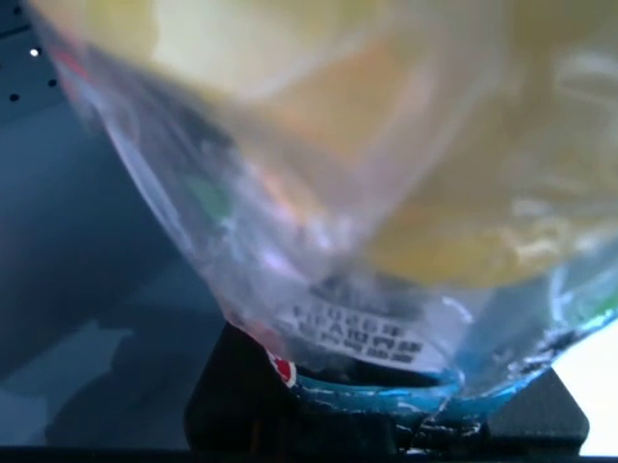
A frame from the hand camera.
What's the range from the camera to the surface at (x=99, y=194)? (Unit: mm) Somewhere near 269 mm.
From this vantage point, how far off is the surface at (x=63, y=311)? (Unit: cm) It's 23.0 cm away.
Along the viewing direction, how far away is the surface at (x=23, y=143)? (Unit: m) I'd say 0.276 m.
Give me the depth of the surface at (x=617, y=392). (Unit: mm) Approximately 432 mm.
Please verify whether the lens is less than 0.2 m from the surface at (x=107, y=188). Nope
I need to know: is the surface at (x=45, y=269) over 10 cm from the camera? Yep
